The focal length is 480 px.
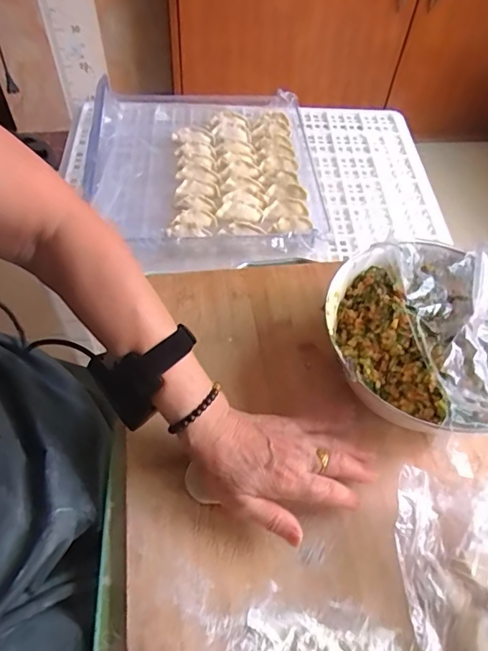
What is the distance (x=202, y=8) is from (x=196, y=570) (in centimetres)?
125.0

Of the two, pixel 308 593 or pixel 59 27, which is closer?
pixel 308 593

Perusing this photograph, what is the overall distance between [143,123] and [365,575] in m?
0.822

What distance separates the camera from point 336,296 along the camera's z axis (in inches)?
17.93

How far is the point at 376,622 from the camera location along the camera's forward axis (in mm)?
369

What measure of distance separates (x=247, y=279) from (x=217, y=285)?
0.035 metres

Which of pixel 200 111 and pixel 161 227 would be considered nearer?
pixel 161 227

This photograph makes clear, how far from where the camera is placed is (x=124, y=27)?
3.989 feet

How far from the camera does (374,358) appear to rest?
1.487 ft

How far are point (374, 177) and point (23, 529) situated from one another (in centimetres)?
77.4

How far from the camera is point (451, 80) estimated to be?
4.552 ft

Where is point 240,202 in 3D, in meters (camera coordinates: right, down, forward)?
(-0.006, -0.195, 0.757)

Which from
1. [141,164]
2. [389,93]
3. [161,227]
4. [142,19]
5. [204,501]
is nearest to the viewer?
[204,501]

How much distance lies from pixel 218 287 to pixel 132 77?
103.0cm

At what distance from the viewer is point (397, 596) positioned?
14.90 inches

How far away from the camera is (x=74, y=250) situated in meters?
0.332

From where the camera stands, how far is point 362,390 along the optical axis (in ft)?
1.478

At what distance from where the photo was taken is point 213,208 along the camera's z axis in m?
0.759

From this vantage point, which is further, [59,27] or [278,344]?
[59,27]

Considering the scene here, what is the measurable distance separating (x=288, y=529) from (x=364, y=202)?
625mm

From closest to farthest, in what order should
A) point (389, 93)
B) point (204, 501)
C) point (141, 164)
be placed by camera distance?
point (204, 501), point (141, 164), point (389, 93)

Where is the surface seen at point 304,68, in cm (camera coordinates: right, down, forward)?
(17.7, -74.7, 139.1)

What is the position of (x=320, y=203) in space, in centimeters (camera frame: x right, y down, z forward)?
(12.7, -20.2, 79.3)
